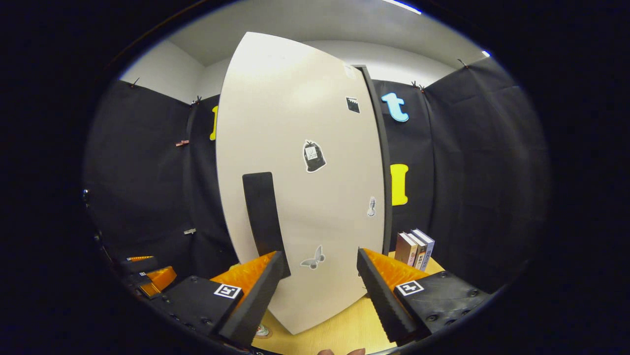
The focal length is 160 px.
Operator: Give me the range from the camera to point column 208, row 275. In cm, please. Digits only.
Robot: 82.7
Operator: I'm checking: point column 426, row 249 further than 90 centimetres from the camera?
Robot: nope
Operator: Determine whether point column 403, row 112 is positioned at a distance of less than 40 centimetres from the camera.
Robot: nope
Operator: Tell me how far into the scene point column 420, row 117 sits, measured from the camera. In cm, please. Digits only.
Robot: 89.3
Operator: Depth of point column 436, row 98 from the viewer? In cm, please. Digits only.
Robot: 75.3
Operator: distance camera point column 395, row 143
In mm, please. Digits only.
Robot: 915
